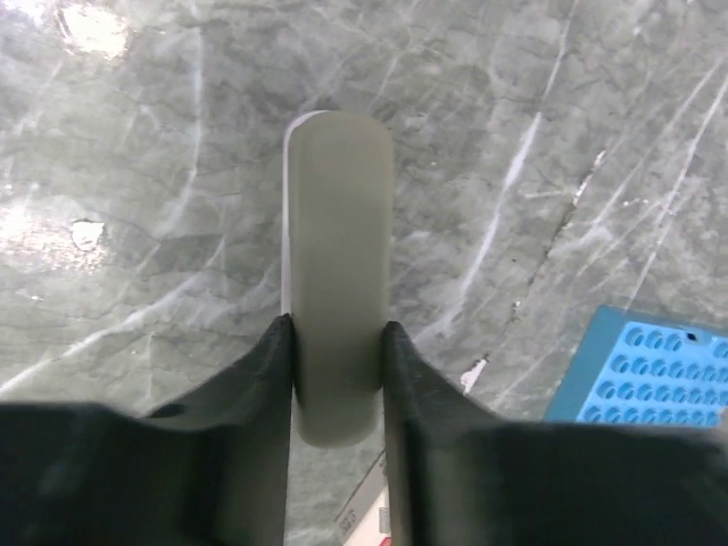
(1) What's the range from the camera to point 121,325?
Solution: Around 155 millimeters.
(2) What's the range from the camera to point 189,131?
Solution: Around 139 millimeters.
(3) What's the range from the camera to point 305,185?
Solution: Around 120 millimeters.
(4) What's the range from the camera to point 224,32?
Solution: Around 132 millimeters.
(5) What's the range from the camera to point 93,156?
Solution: Around 133 millimeters.
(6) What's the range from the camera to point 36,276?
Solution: Around 140 millimeters.
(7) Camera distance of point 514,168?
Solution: Around 185 millimeters.
